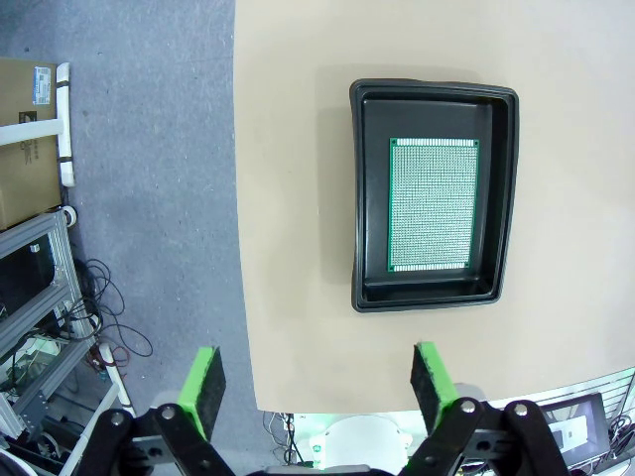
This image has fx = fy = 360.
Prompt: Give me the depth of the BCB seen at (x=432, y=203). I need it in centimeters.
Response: Approximately 29.8 cm.

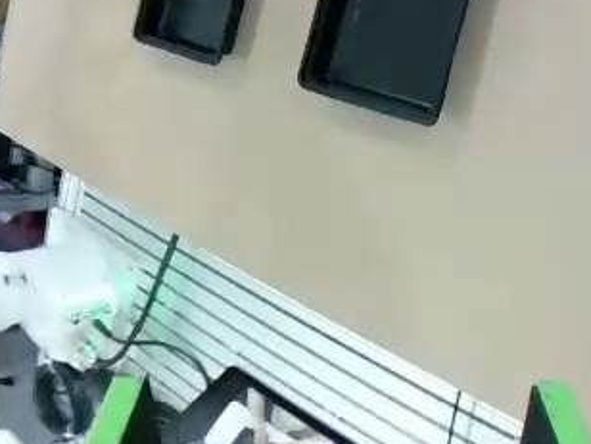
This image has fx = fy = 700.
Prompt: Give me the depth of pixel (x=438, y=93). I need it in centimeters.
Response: Approximately 51.6 cm.

